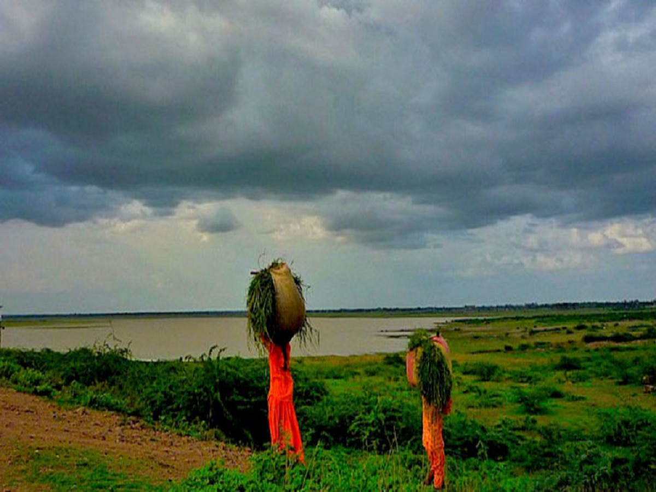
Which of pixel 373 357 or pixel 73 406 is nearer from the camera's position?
pixel 73 406

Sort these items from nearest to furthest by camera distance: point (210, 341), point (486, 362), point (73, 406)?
point (73, 406), point (486, 362), point (210, 341)

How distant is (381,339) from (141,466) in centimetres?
6430

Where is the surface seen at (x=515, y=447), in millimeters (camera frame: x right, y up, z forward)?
(3523, -3780, 11555)

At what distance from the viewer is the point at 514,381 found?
24031 mm

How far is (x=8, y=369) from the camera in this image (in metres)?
12.6

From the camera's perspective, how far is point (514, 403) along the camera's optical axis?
1802 centimetres

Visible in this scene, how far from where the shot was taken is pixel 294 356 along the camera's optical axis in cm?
4450

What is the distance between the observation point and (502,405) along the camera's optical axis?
1773 centimetres

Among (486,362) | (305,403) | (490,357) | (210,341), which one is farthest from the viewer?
(210,341)

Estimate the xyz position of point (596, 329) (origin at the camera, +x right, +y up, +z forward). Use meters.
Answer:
(26.64, -8.27, 61.06)

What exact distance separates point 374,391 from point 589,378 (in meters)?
10.1

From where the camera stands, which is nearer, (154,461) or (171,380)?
(154,461)

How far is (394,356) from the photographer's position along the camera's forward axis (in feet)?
121

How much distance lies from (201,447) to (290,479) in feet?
11.0

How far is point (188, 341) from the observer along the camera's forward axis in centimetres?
5988

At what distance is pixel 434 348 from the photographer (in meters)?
7.81

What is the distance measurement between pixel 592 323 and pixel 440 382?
7652cm

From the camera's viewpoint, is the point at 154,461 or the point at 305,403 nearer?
the point at 154,461

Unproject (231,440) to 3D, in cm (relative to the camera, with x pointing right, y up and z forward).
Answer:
(-175, -354, 1118)

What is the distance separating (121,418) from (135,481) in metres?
3.69

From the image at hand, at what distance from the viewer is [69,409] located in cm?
1092

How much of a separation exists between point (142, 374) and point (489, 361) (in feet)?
83.6
